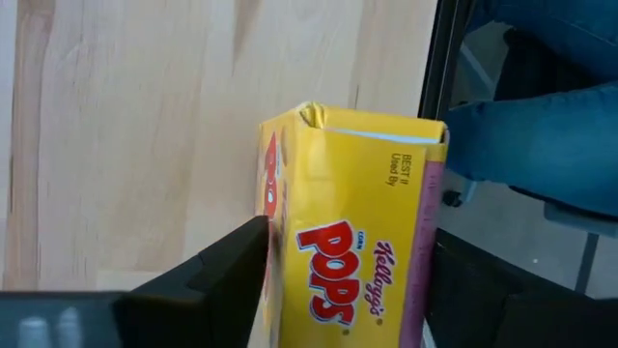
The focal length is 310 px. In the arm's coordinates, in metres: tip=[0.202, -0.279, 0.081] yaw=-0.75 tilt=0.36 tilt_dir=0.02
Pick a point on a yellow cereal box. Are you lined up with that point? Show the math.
Yellow cereal box: at (351, 164)
Spot straight below the gripper: (340, 231)
Gap right in the picture ≈ -0.009 m (as if seen from straight overhead; perspective puts the point's pixel right of the landing spot)
Gap up in the picture ≈ 0.026 m
Picture right, in the arm's axes = (cos(yaw), sin(yaw)) = (cos(-0.75), sin(-0.75)) = (0.732, -0.682)
Picture up, in the arm's axes = (-sin(yaw), cos(yaw)) = (0.682, 0.732)
Move = gap right · picture right + gap up · picture up = -0.009 · (0.732, -0.682) + 0.026 · (0.682, 0.732) = (0.011, 0.025) m
Target = tip + move = (0.202, -0.279) + (0.011, 0.025) = (0.213, -0.254) m
Length of the move = √(0.011² + 0.025²) = 0.027 m
Lined up (within 0.02 m)? 0.027 ≥ 0.02, so no
